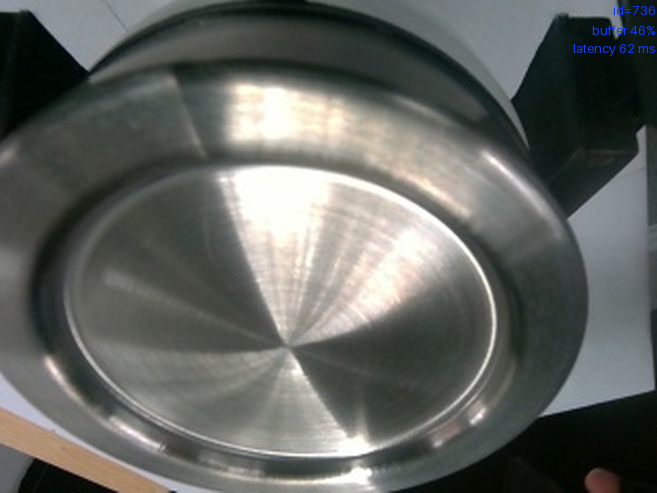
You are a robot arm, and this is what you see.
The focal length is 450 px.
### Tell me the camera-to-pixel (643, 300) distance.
~30.7 centimeters

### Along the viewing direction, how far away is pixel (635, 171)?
~23.6 centimeters

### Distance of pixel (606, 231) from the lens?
~26.4 centimeters

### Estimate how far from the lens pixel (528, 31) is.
~18.9 centimeters

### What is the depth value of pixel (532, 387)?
~7.8 centimeters

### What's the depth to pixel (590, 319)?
~32.1 centimeters

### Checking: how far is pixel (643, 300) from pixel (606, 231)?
~8.7 centimeters

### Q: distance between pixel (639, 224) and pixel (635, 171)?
~4.3 centimeters

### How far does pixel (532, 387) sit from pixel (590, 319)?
~29.3 centimeters

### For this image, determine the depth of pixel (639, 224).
~26.1 centimeters

